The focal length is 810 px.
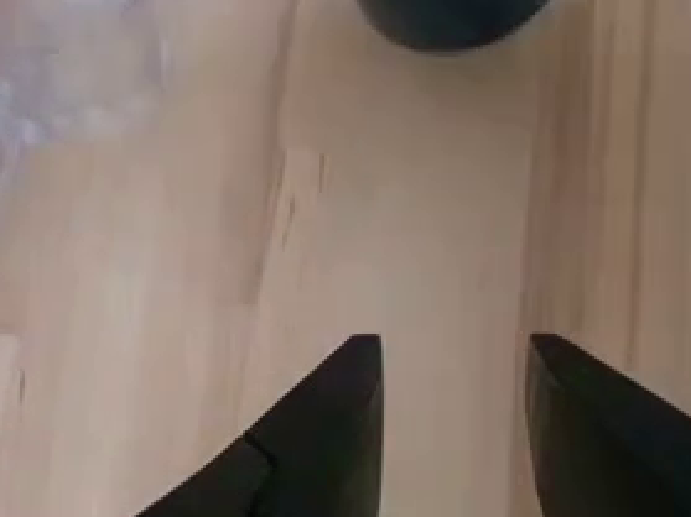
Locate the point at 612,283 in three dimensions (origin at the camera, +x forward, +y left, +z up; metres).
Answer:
(0.345, -0.117, -0.011)

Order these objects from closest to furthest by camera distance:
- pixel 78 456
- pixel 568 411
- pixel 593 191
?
pixel 568 411 < pixel 78 456 < pixel 593 191

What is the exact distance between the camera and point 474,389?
13.16 inches

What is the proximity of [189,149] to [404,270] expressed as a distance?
10.6 cm

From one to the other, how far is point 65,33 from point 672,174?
27.7 cm

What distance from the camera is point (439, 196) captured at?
349 millimetres

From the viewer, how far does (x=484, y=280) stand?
1.125ft

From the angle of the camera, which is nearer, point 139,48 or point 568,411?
point 568,411

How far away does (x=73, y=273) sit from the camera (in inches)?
13.17

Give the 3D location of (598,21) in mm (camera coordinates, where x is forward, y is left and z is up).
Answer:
(368, -119, 112)

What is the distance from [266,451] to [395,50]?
310mm

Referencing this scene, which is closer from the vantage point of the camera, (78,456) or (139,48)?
(78,456)

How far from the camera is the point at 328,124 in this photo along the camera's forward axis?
352mm

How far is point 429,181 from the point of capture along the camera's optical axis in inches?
13.76

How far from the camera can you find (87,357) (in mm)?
329

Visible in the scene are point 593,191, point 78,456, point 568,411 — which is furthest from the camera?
point 593,191

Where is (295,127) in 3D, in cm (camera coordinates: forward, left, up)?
(35.1, 2.1, 5.7)

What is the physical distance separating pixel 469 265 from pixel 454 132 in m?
0.06

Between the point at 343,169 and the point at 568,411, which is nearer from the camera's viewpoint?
the point at 568,411

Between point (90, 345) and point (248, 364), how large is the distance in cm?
6.4

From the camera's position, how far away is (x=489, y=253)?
0.34 m

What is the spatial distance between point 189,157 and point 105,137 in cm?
3.6

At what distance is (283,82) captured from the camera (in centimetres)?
35.4
